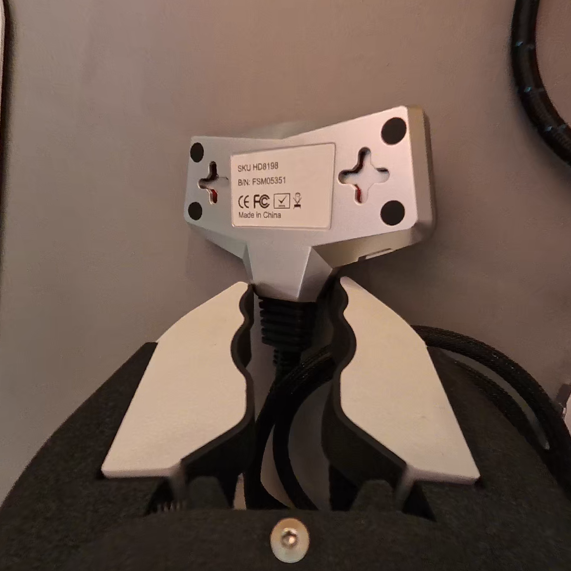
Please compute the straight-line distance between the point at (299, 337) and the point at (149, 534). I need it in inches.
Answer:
Around 3.4 inches.
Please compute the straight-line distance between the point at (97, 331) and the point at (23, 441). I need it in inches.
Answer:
Around 4.6 inches.
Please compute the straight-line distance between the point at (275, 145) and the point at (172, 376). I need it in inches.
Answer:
Around 3.3 inches.
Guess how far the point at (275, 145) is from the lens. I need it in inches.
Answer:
It's roughly 4.6 inches from the lens.
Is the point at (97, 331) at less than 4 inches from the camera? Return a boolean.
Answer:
false
